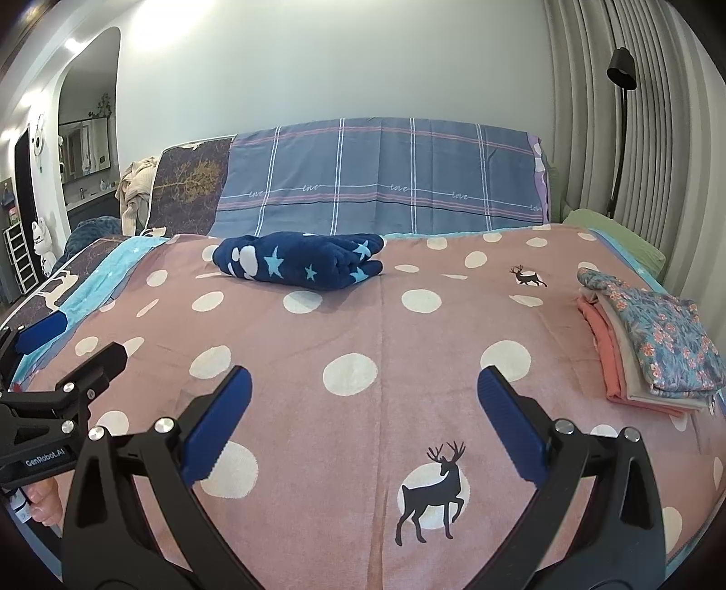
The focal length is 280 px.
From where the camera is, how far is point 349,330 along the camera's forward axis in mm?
412

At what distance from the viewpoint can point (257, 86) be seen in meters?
1.08

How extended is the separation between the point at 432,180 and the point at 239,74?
1167 millimetres

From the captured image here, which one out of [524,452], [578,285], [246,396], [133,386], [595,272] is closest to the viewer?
[524,452]

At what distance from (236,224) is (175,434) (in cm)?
115.2

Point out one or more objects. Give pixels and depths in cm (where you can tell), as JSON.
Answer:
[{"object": "headboard", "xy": [381, 177], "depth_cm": 104.9}, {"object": "black floor lamp", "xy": [622, 68]}]

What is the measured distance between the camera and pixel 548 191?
39.89 inches

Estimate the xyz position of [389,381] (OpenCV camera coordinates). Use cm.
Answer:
(3.2, 11.3, 32.4)

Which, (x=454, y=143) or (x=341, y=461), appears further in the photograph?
(x=454, y=143)

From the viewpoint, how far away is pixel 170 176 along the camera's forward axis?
43.10 inches

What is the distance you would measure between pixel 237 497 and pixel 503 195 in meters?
1.25

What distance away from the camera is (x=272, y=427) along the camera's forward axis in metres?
0.27

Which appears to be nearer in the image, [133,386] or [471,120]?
[133,386]

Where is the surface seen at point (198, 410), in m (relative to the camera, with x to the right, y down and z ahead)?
(-0.055, 0.041, 0.075)

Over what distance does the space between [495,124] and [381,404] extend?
1.42 meters

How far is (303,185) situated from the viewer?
107.3 centimetres

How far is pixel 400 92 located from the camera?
3.573 ft

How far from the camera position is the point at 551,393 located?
0.846 feet
